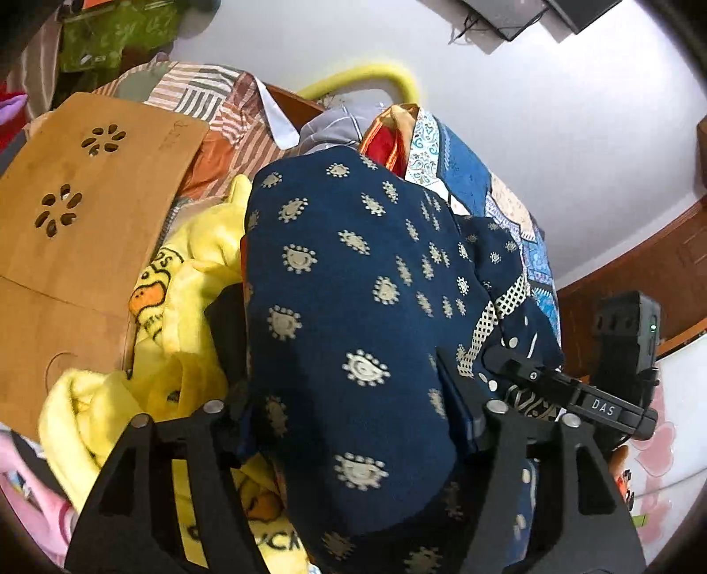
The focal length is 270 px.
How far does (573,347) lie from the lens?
1.578 m

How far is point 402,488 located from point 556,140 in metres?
1.531

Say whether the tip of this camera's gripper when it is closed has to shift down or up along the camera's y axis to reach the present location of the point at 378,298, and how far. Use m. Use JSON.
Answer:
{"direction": "up", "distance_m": 0.031}

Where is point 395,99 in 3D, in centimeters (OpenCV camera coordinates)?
(17.4, -78.0, 93.2)

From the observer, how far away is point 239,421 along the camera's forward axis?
0.069 meters

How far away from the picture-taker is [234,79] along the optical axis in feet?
1.374

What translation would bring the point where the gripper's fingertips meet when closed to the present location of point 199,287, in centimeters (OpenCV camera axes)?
(-12.8, -3.4, 7.0)

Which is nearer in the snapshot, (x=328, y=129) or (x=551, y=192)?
(x=328, y=129)

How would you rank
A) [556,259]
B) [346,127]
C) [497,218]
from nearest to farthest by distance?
[346,127] < [497,218] < [556,259]

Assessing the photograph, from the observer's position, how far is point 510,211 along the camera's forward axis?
0.574 metres

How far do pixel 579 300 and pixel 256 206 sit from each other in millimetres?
2470

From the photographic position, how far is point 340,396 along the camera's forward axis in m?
0.067

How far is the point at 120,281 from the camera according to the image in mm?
199

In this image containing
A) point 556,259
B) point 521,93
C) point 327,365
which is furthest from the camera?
point 556,259

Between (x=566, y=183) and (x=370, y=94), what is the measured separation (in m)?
1.177

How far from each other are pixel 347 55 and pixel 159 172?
95.6cm

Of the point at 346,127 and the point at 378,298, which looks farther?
the point at 346,127

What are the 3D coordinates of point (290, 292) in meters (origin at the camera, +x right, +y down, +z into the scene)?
(-0.019, 0.002, 0.080)

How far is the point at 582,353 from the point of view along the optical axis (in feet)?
4.884

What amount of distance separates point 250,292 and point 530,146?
4.801 feet

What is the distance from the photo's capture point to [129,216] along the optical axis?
0.223 metres

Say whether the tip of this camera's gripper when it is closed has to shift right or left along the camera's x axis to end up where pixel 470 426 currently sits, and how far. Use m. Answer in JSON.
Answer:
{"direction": "right", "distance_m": 0.034}

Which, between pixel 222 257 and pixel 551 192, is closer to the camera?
pixel 222 257

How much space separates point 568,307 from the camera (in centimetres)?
175.2

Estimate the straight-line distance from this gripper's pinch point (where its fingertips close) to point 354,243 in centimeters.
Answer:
6.2

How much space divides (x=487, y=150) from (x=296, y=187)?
134.6 cm

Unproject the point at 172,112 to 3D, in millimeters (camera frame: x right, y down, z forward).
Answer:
(-293, -282, 300)
